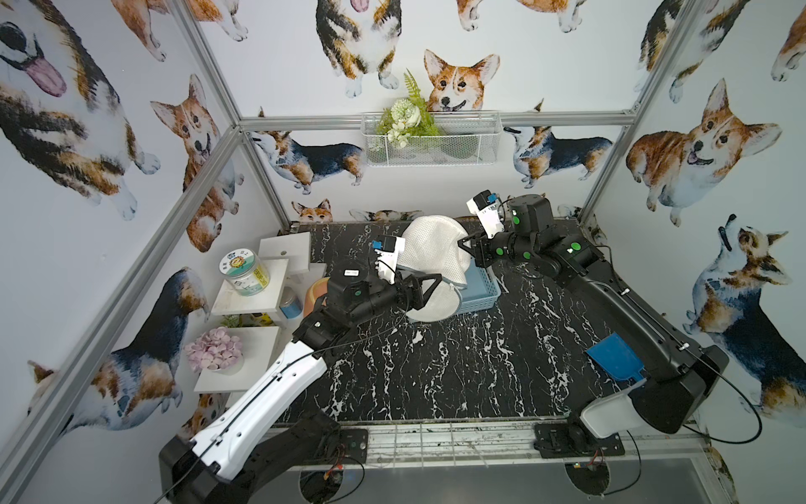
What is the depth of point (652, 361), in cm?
44.1
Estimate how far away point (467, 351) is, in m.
0.906
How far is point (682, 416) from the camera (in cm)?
41.5
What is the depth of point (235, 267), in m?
0.709
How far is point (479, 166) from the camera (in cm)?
92.8
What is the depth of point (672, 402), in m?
0.420
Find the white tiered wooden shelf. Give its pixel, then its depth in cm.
(265, 321), 92.7 cm
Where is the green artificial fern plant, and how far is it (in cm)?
(408, 117), 78.7 cm
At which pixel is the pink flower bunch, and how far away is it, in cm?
(216, 349), 64.2 cm
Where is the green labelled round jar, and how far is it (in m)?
(245, 273), 0.706 m
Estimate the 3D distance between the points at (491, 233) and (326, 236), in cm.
76.7
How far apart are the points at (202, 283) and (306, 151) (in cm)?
50.2
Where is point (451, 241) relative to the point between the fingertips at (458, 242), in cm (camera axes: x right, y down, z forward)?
-1.8, -0.3, -1.4
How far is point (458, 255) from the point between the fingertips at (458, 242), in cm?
3.2
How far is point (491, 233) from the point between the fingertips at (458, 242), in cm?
11.1
